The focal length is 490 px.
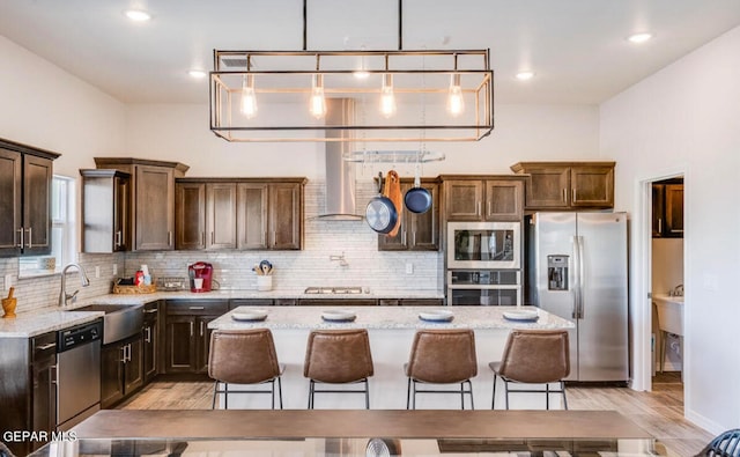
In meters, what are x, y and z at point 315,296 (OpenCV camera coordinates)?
(-0.58, 0.72, 5.14)

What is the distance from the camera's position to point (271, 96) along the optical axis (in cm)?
568

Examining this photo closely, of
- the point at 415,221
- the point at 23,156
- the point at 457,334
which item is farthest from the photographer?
the point at 415,221

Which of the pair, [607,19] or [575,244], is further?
[575,244]

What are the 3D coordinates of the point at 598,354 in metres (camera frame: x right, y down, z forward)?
(2.36, 1.30, 5.04)

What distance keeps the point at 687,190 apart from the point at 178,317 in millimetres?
5016

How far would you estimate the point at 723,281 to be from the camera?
3.74 m

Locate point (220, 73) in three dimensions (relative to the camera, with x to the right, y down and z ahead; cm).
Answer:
(-77, -79, 250)

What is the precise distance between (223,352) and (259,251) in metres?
2.90

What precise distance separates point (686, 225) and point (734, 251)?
0.60 meters

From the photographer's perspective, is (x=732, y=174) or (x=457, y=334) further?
(x=732, y=174)

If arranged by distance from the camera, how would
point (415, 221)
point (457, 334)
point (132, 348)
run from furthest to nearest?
point (415, 221), point (132, 348), point (457, 334)

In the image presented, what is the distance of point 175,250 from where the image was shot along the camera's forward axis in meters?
5.51

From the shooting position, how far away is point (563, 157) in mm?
5895

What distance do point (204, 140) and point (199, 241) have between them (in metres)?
1.27

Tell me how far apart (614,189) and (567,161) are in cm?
60

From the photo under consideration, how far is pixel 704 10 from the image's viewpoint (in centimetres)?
338

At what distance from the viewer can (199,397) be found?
4707 millimetres

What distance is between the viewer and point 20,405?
10.2 ft

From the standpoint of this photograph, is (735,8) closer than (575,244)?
Yes

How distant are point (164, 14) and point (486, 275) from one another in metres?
3.79

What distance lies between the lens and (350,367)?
2992 mm

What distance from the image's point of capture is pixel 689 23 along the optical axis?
141 inches
